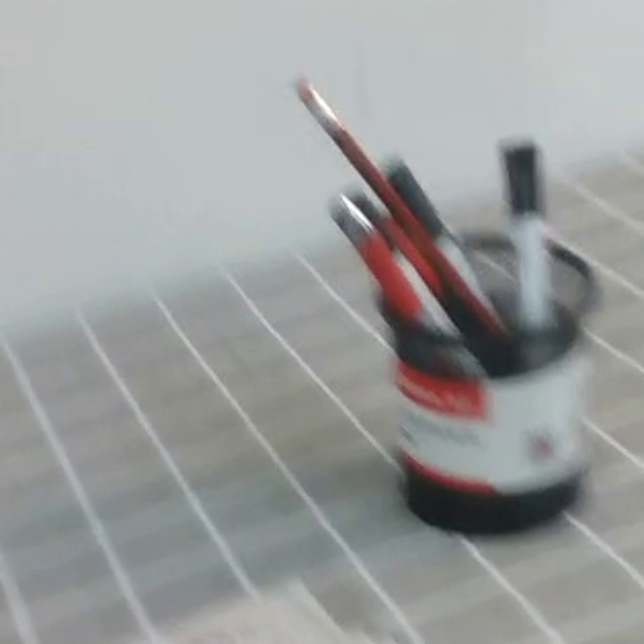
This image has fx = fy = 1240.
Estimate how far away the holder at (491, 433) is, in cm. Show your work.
True span ≈ 7.5 cm
Edges: (402, 405), (585, 382)
Span in the image = sqrt((585 - 402)^2 + (405 - 382)^2) = 184 px
Distance from the camera = focal length * true span / span in the image = 1240 * 7.5 / 184 = 50.5 cm
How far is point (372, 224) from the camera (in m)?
0.50
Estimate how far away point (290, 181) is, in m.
0.78
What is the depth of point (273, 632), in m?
0.45
